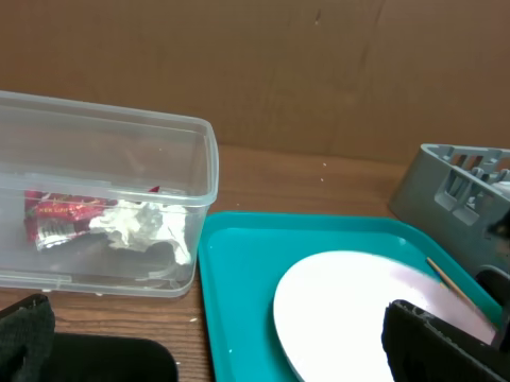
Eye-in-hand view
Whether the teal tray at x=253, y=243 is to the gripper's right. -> yep
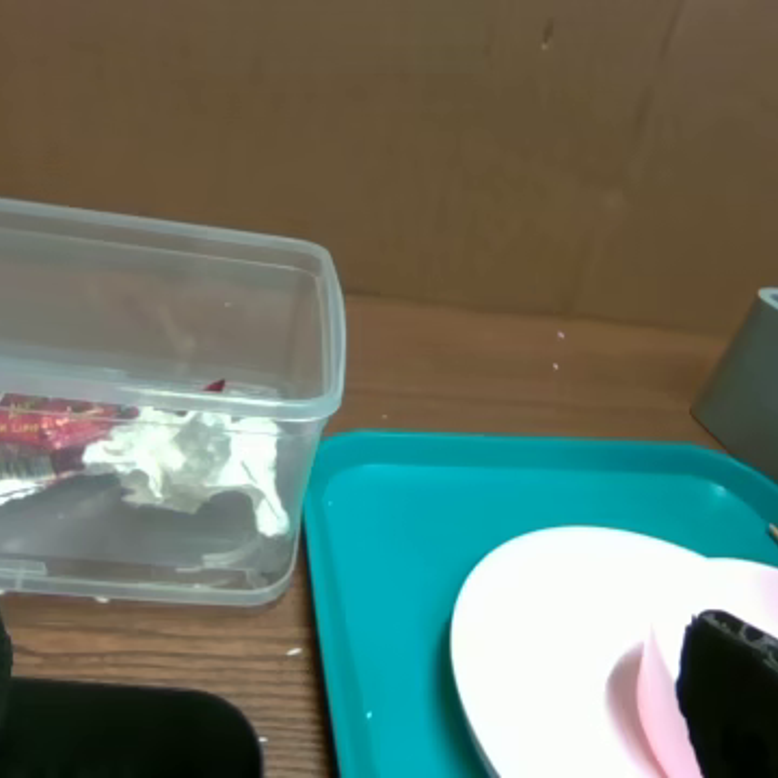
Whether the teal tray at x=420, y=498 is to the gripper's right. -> yep
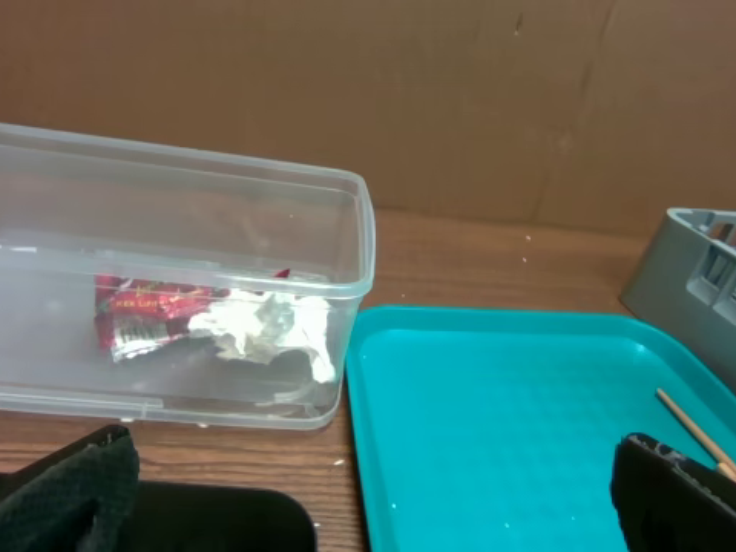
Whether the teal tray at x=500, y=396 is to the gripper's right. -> yep
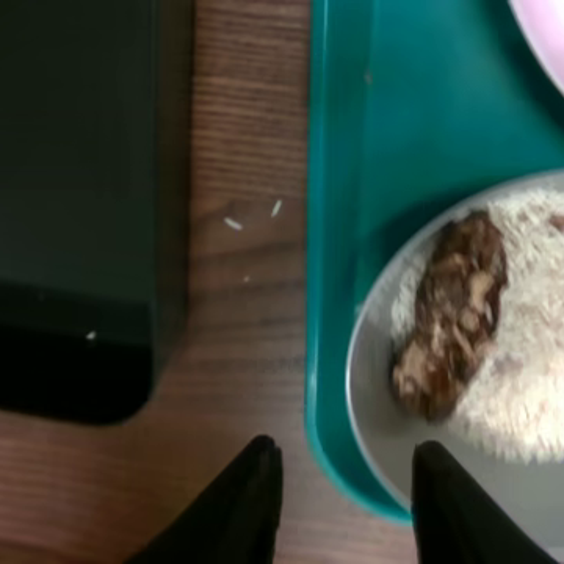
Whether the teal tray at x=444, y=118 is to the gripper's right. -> yep
